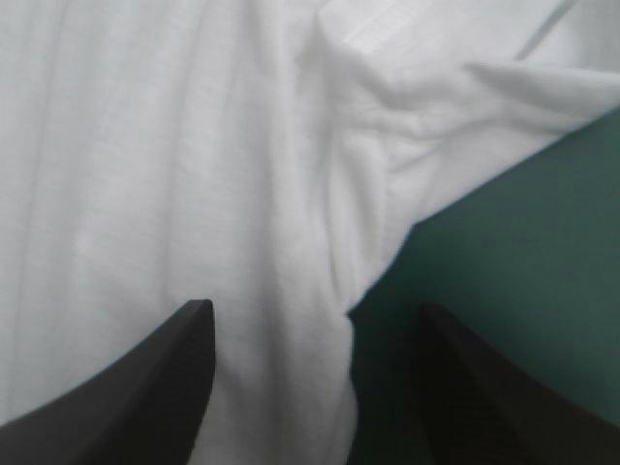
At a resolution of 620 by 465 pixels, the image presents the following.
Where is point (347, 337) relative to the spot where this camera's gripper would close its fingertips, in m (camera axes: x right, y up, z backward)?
(0.009, -0.002, -0.005)

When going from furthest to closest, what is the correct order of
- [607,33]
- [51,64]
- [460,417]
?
[51,64] → [607,33] → [460,417]

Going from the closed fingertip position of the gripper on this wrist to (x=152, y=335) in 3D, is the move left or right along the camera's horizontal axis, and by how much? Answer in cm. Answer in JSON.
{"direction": "left", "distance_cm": 3.3}

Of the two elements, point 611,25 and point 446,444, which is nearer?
point 446,444

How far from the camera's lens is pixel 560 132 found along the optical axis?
12.7 cm

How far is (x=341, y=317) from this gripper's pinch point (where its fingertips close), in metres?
0.009

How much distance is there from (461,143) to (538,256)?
35 millimetres

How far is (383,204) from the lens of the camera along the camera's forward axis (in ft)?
0.433

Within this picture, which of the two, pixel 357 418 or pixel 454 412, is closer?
pixel 454 412

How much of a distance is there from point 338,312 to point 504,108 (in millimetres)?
71

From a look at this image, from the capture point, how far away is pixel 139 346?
0.094 meters

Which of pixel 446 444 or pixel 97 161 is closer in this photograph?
pixel 446 444

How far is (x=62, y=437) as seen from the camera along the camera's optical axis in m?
0.064

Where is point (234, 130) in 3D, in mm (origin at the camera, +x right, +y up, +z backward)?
(-22, 24, -144)

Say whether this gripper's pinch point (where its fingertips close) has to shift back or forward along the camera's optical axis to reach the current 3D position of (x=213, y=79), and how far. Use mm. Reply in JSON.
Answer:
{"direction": "forward", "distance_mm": 25}

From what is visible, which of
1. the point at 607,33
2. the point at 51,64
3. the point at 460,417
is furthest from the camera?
the point at 51,64

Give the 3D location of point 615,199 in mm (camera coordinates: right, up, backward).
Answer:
(78, 3, -123)

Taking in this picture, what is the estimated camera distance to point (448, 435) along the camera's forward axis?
0.097 meters

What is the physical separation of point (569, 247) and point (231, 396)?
0.324 feet

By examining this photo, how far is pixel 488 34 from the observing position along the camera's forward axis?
0.434 ft

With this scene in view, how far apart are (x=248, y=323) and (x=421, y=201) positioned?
0.196 feet

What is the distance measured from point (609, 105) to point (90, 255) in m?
0.151

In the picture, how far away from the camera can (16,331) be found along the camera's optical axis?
0.479 ft

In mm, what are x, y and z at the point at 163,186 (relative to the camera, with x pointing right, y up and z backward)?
(-45, 7, -147)

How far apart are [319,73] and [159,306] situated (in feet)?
0.274

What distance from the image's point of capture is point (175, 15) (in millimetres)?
152

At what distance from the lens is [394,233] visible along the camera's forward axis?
129 mm
